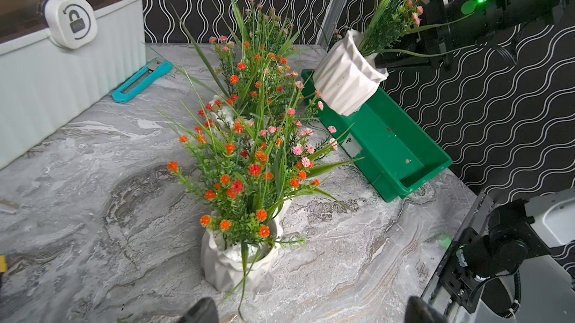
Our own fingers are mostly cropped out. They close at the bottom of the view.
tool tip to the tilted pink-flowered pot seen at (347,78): 29.3 centimeters
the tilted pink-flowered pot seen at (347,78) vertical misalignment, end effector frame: 6.0 centimeters up
